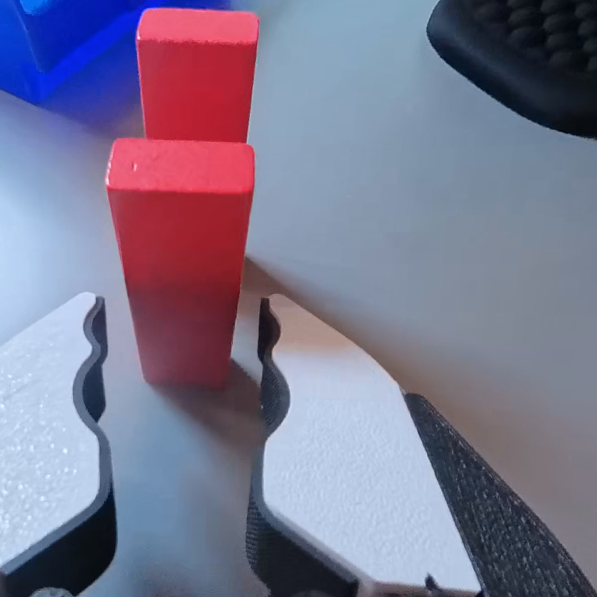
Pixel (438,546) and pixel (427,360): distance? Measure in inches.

That's roughly 4.9in.

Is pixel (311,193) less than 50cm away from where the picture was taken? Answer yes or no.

Yes.

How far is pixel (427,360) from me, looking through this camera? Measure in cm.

Pixel (427,360) sits about 19.3cm away.

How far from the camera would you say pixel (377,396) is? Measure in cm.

It's roughly 9.7cm from the lens.

